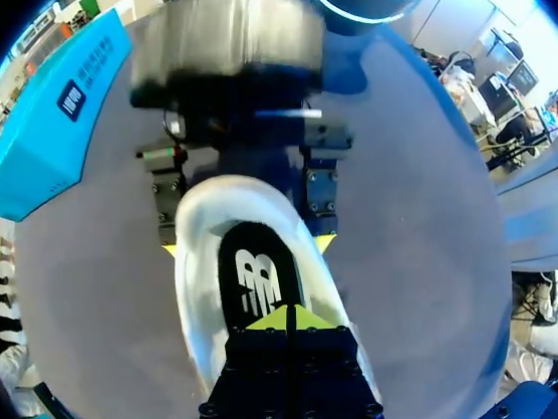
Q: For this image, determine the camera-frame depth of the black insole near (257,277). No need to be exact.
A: 136 mm.
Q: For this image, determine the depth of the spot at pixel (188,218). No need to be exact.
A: 82 mm.
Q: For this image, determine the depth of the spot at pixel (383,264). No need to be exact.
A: 185 mm.
